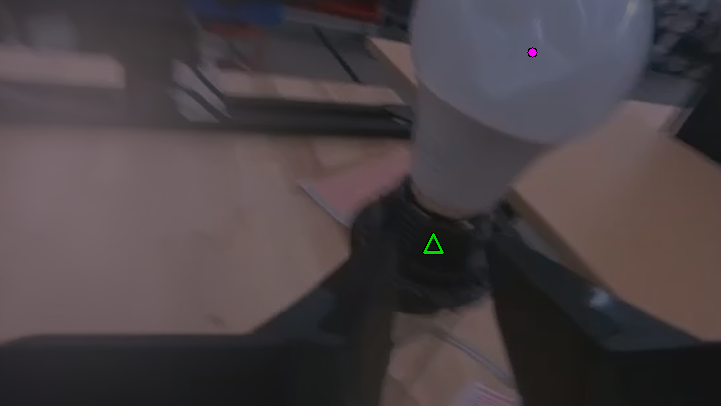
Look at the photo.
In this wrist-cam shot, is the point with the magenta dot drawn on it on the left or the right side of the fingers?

right

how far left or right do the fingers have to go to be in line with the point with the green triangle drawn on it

left by 0.001 metres

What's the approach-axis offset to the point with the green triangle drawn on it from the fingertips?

0.018 metres

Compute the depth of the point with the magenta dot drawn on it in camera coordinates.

0.090 metres

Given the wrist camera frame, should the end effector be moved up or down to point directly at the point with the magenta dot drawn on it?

up

